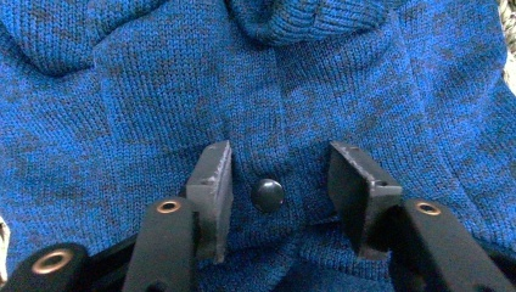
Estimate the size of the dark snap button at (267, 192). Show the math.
Real span ≈ 1.1 cm
Endpoints: (267, 179), (267, 212)
Apparent span = 212 - 179 = 33 px
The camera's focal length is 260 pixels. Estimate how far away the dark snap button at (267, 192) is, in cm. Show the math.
Depth = focal length * real span / apparent span = 260 * 1.1 / 33 = 8.7 cm
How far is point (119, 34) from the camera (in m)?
0.09
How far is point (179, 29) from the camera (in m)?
0.09
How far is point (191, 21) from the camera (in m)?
0.09
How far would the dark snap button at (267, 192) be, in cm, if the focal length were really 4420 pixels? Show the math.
Depth = focal length * real span / apparent span = 4420 * 1.1 / 33 = 147.3 cm
